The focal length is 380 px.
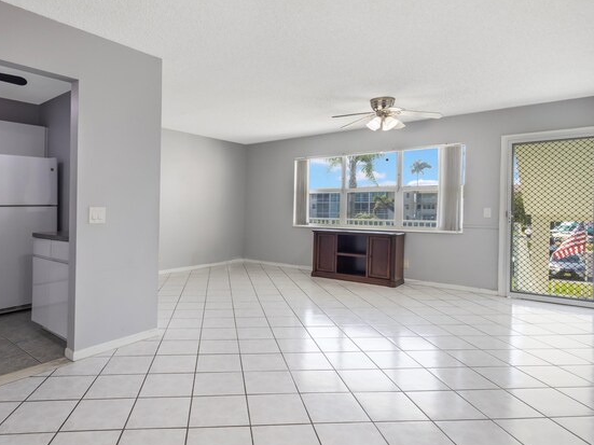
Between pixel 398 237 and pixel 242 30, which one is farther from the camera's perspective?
pixel 398 237

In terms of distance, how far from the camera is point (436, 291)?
17.0 ft

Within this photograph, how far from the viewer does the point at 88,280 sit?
284 centimetres

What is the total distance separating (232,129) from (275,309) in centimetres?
342

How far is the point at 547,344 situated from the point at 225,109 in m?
4.40

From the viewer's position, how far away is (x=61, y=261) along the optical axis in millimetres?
3021

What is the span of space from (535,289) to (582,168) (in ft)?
5.13

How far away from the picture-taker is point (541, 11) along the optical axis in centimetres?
248

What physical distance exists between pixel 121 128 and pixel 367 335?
8.82ft

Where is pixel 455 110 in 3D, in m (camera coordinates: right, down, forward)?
(2.10, -1.48, 4.96)

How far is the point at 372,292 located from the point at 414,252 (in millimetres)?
1054

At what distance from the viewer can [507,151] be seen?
4846 mm

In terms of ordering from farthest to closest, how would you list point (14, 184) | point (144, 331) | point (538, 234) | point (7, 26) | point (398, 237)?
point (398, 237) → point (538, 234) → point (14, 184) → point (144, 331) → point (7, 26)

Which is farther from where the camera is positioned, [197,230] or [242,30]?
[197,230]

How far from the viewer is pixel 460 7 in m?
2.42

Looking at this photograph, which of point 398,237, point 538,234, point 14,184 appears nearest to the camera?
point 14,184

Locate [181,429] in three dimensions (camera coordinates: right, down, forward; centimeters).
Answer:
(-57, 103, 190)

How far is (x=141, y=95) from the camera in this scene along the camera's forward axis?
3.14 meters

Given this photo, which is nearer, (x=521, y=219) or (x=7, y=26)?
(x=7, y=26)

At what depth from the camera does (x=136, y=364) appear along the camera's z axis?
2684 mm

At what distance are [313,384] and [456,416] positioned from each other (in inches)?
33.2

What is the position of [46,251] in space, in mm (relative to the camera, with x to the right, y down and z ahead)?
(-2118, 246, 3224)

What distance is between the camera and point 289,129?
6318 mm
